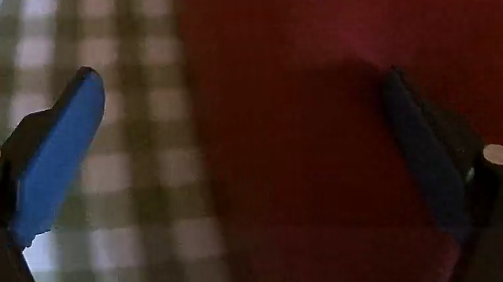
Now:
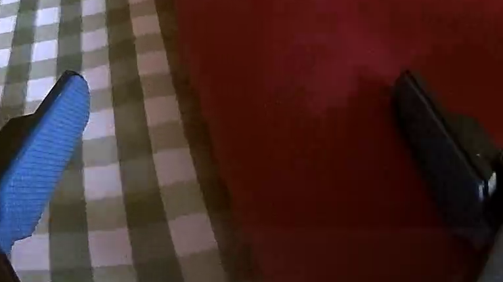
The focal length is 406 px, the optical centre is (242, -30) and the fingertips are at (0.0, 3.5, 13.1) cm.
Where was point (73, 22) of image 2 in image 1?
out of view
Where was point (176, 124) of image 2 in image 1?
[177, 114]
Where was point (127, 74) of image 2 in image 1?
[127, 49]
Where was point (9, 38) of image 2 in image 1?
out of view
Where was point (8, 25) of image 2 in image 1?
out of view
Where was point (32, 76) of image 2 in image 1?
[24, 33]
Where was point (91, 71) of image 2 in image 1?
[90, 42]
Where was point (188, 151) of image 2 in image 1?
[186, 140]
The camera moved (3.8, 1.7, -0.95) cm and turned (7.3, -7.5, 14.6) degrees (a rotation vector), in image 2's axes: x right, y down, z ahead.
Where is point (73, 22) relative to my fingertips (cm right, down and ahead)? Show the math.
Match in image 1: out of view, so can't triangulate
Estimated depth ≈ 20.2 cm
Right of the camera ≈ -9.0 cm
Down from the camera ≈ 2.8 cm
From the fingertips = (right, down, depth) − fingertips = (-9.0, 2.8, 20.2) − (0.0, 3.5, 13.1) = (-9.0, -0.7, 7.1) cm
Between the fingers? no
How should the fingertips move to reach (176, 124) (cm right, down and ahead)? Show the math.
Match in image 1: (177, 114)
Lens distortion: significant, but it mostly cancels in the depth
Corrected for the turn = (177, 114) rotated by (-7.3, 7.5, -14.6) degrees = (275, 179)
Parallax in x = 275 − 176 = 99 px
Pixels from centre = 275 − 242 = 33 px
Depth = (focal length × move right − pixels from centre × move ahead) ÷ parallax = (406 × 3.8 − 33 × (-0.95)) ÷ 99 = (1542.8 − (-31.35)) ÷ 99 = 1574.15 ÷ 99 = 15.9 cm
Right of the camera ≈ -2.7 cm
Down from the camera ≈ 6.4 cm
From the fingertips = (right, down, depth) − fingertips = (-2.7, 6.4, 15.9) − (0.0, 3.5, 13.1) = (-2.7, 2.9, 2.8) cm
Between the fingers? no
